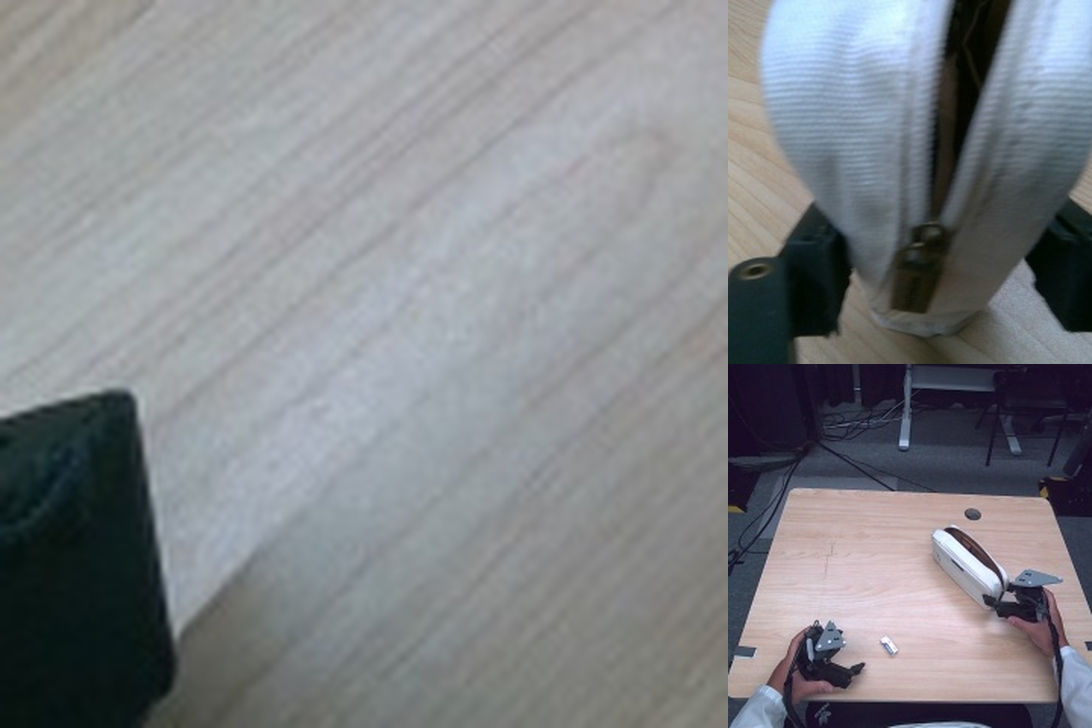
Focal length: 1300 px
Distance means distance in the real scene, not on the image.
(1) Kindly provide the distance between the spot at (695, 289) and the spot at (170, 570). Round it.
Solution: Best guess: 2 inches.
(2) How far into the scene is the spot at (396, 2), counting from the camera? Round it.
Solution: About 5 inches from the camera.
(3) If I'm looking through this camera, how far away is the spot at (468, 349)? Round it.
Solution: It's about 4 inches away.
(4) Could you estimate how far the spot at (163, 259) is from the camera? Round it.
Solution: Maybe 5 inches.
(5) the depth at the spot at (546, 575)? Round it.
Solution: 4 inches, roughly.
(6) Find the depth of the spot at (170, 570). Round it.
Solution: Looks like 4 inches.
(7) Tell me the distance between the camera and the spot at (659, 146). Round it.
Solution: It's about 5 inches away.
